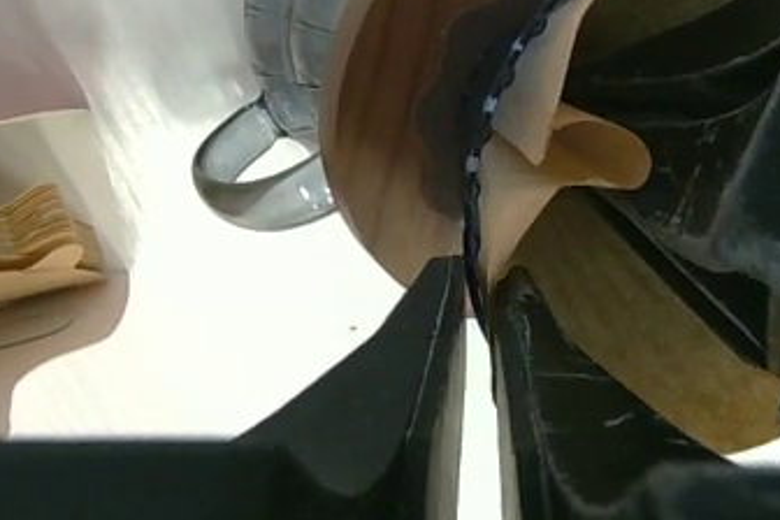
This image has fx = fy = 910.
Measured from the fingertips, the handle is 14 centimetres away.
